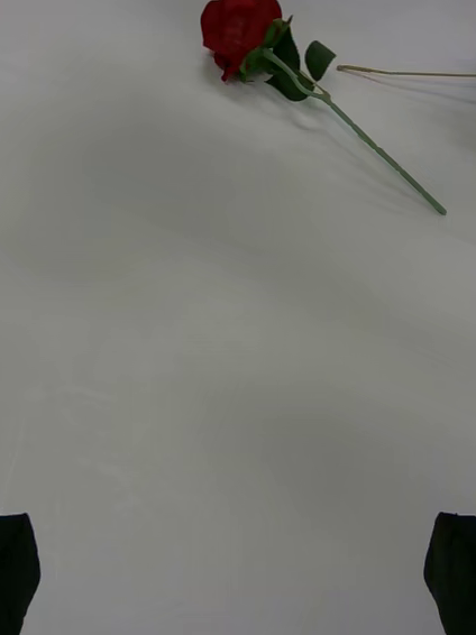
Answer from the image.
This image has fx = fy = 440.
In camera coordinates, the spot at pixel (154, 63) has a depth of 457 mm.
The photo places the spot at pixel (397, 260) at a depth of 415 mm.
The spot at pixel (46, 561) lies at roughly 295 mm from the camera.
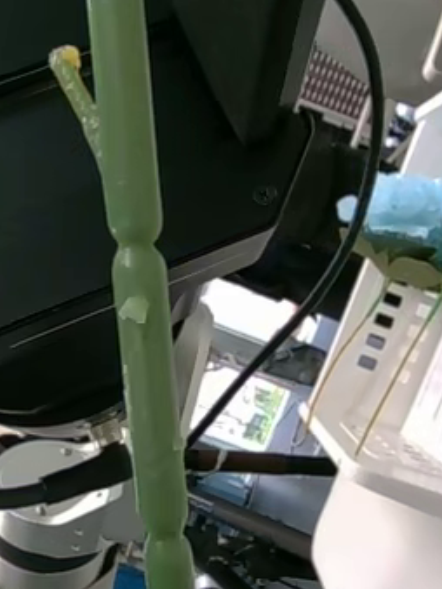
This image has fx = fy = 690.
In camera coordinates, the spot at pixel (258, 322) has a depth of 4921 mm.
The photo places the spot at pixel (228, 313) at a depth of 4907 mm.
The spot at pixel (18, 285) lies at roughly 117 mm from the camera.
